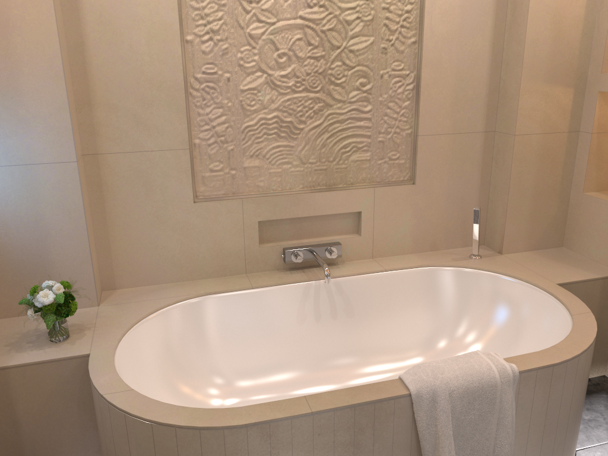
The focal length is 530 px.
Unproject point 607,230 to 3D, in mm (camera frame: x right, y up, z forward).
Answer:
(1424, -10, 2474)

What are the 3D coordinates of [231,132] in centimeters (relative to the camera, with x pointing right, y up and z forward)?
(-31, 42, 228)

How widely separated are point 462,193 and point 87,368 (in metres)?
1.89

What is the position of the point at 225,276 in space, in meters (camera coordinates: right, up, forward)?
(-0.36, -0.22, 2.44)

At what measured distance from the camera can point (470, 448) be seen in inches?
65.3

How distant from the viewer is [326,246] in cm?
250

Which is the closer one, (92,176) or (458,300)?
(92,176)

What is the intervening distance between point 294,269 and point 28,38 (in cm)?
143

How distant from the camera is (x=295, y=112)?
234 cm

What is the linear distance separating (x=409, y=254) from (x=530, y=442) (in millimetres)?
1094

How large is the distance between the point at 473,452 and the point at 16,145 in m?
1.89

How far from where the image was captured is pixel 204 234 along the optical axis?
2.35 meters

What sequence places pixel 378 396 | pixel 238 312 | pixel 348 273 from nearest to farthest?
pixel 378 396
pixel 238 312
pixel 348 273

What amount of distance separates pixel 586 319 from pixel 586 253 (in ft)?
2.38

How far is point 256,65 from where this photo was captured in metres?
2.23

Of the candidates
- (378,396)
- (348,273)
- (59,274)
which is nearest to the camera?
(378,396)

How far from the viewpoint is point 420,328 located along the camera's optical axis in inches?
99.2

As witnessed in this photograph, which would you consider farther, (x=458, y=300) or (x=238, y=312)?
(x=458, y=300)

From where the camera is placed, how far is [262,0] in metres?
2.16

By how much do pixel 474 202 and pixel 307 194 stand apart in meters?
0.90

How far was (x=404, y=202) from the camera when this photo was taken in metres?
2.59

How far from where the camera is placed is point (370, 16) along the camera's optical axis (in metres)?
2.30

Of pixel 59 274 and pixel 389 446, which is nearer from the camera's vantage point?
pixel 389 446
